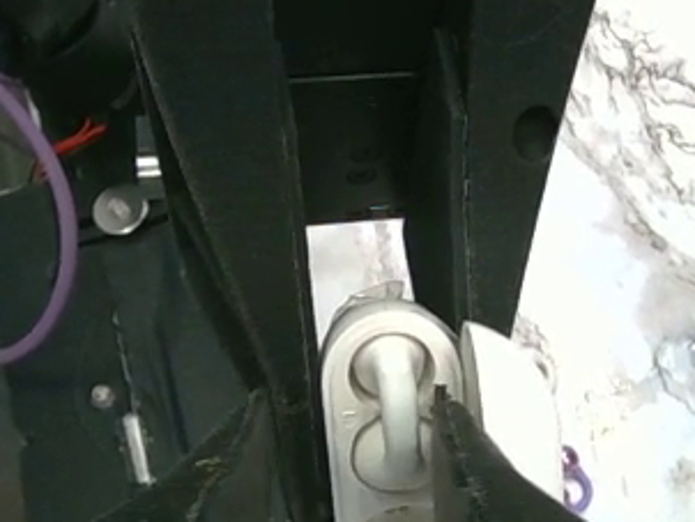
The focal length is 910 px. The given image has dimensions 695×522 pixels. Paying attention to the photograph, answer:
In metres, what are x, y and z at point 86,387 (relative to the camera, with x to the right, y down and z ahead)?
(-0.130, 0.063, 0.454)

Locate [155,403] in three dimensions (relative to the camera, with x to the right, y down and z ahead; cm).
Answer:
(-9.4, 7.0, 44.4)

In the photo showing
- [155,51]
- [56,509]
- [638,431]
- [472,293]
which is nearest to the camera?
[155,51]

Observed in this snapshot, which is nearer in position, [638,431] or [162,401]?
[638,431]

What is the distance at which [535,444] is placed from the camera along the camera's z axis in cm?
14.3

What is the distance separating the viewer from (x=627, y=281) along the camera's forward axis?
16.68 inches

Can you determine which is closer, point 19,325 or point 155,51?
point 155,51

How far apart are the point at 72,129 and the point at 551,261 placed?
0.267 m

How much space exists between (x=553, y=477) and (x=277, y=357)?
5.0cm

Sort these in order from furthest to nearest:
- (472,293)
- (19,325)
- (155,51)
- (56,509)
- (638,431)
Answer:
1. (19,325)
2. (56,509)
3. (638,431)
4. (472,293)
5. (155,51)

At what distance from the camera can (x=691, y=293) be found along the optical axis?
415 mm

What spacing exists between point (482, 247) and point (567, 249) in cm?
29.7

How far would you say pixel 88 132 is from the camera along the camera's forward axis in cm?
50.2

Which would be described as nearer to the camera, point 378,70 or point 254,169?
point 254,169

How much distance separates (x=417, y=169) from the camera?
18.0cm

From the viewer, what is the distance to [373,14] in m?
0.154

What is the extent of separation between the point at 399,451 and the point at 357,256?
31.1cm

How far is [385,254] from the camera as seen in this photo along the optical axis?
45.4cm

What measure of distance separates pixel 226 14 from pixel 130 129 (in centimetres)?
38.9

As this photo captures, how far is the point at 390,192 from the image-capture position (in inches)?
7.78

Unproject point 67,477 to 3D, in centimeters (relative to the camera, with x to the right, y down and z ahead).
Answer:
(-13.5, 10.5, 43.8)

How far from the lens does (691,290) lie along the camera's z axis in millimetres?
415

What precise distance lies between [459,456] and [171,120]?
0.214ft
